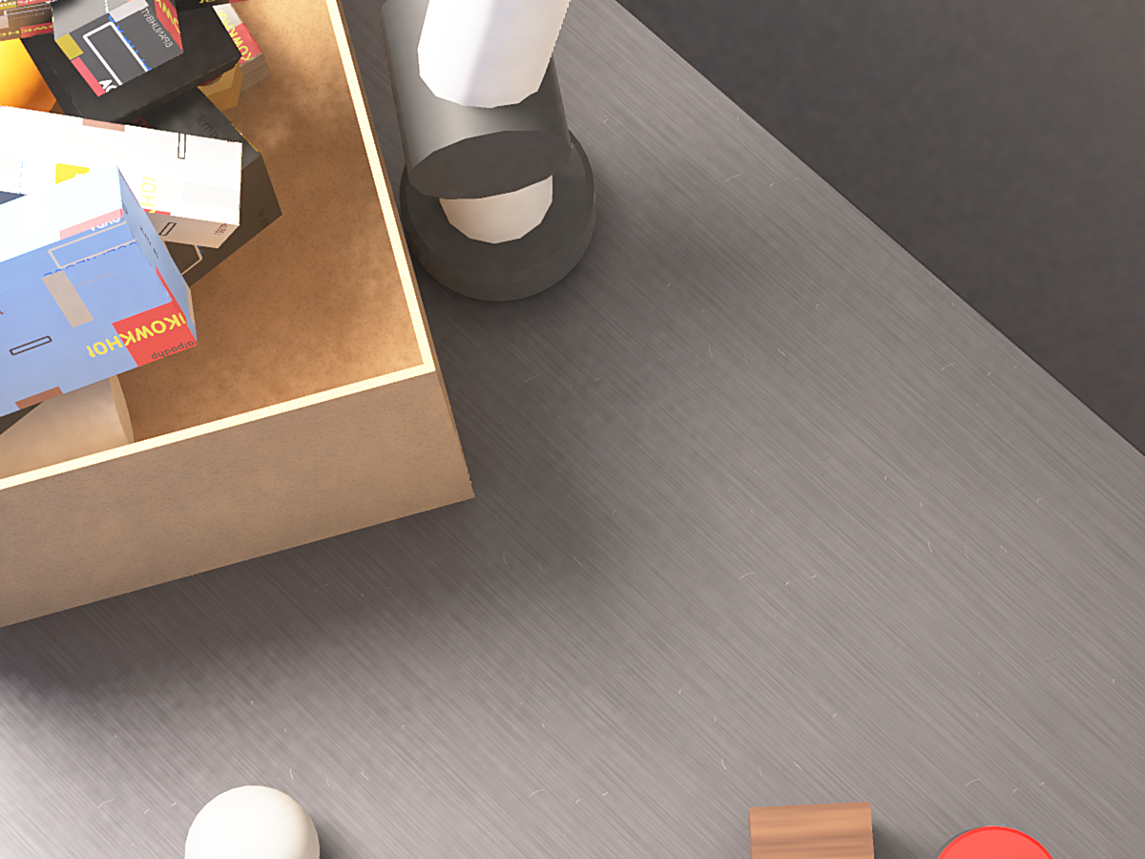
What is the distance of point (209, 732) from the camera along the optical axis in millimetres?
1445

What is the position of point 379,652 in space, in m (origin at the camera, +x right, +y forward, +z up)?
(-0.100, 1.453, -0.116)

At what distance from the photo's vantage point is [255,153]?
1.403 meters

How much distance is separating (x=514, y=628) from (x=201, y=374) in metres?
0.219

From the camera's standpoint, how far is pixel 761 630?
56.94 inches

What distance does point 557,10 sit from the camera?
1.233 meters

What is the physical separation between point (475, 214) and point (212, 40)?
0.524 ft

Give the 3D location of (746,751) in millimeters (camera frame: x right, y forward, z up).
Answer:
(89, 1429, -165)

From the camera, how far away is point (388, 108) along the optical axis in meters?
1.539

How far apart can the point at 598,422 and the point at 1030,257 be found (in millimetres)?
788

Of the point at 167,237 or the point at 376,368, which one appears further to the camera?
the point at 376,368

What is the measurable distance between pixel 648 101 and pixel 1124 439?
1.038ft

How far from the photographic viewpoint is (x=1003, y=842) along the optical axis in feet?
4.293

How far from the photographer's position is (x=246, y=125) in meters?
1.537

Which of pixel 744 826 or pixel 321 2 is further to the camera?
pixel 321 2

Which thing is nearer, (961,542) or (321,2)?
(961,542)

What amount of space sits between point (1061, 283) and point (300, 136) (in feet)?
2.725

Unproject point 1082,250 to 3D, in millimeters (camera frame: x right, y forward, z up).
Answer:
(381, 2086, 134)

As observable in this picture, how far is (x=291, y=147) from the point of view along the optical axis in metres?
1.532

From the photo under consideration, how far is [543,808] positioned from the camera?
142.5 centimetres

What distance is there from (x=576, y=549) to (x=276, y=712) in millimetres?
177
